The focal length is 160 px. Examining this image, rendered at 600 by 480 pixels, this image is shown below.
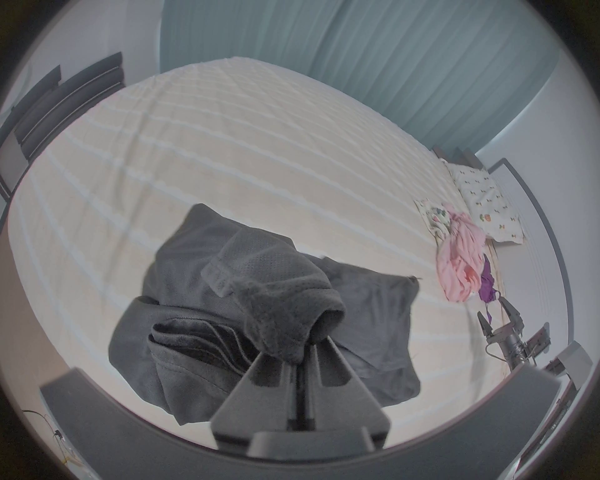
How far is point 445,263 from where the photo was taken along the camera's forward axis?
30.4cm

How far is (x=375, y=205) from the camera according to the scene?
31.9cm

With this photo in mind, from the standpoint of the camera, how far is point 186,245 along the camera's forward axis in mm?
155

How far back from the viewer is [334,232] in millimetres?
251

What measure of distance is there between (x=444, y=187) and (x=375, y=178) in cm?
58.9

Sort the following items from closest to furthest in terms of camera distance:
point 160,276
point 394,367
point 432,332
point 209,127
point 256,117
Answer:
point 160,276
point 394,367
point 432,332
point 209,127
point 256,117

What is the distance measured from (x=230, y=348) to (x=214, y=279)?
0.067 m

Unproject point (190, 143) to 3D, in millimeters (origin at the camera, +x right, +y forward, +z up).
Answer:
(-197, 234, 176)

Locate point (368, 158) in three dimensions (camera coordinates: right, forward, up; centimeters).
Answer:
(19.7, 41.0, 23.3)

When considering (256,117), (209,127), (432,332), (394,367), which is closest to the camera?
(394,367)

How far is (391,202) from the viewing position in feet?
1.148

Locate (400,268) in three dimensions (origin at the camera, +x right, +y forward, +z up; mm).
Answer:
(188, 270, -52)

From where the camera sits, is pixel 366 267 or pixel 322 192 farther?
pixel 322 192

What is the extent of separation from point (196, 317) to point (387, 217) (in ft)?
1.196

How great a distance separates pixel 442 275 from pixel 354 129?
519mm

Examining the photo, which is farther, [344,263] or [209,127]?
[209,127]

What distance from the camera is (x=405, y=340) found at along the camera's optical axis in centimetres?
18.8

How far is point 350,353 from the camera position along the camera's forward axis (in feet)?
0.514

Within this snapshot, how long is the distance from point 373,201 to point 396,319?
236mm

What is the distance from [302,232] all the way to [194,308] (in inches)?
6.46

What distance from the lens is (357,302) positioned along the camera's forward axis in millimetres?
189

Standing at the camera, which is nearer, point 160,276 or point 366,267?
point 160,276

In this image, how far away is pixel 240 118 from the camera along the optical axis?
0.307 meters
